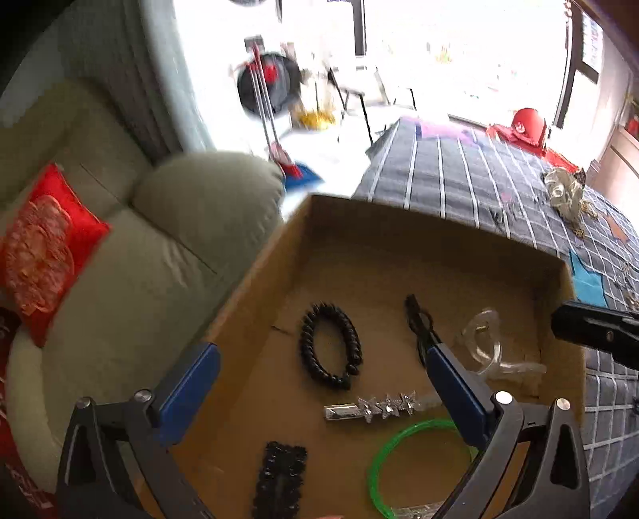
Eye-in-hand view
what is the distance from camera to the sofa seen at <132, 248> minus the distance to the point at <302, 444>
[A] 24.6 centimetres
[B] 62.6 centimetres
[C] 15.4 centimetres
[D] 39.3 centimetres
A
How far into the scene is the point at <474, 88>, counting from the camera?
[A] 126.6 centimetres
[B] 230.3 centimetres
A
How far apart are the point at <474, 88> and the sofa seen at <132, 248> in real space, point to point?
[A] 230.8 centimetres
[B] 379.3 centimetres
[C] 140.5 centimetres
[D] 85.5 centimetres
A
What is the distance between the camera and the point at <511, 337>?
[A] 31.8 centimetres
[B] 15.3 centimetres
B
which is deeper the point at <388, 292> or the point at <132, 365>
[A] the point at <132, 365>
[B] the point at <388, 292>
A
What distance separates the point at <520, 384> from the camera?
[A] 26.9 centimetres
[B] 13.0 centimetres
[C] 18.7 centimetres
B
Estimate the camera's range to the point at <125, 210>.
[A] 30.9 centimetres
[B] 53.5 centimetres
B
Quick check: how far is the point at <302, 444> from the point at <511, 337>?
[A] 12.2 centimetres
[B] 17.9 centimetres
B
